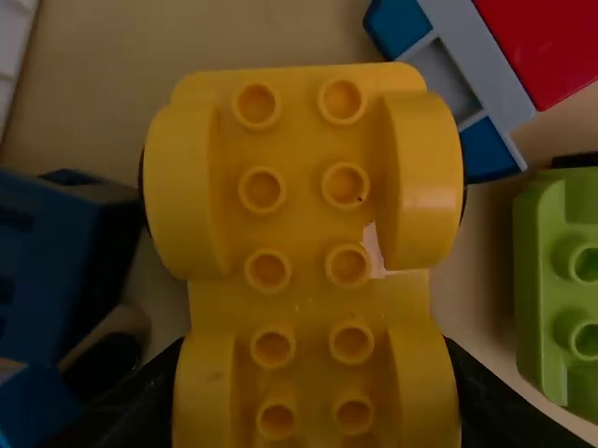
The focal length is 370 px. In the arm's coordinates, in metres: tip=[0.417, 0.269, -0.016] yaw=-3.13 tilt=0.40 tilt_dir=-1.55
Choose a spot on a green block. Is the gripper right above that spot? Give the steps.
Green block: pixel (561, 290)
Spot straight below the gripper: (308, 359)
Offset right in the picture: about 0.053 m
Offset up in the picture: about 0.022 m
Picture right, in the arm's axes = (cos(yaw), sin(yaw)) = (cos(-3.13), sin(-3.13)) = (-1.000, -0.012)
Picture up, in the arm's axes = (-sin(yaw), cos(yaw)) = (0.012, -1.000)
Move = offset right * picture right + offset up * picture up = 0.053 * (-1.000, -0.012) + 0.022 * (0.012, -1.000) = (-0.053, -0.023) m
New position = tip + move = (0.417, 0.269) + (-0.053, -0.023) = (0.364, 0.246) m
Distance to move = sqrt((-0.053)^2 + (-0.023)^2) = 0.058 m
Lined up (within 0.02 m)? 0.058 >= 0.02, so no
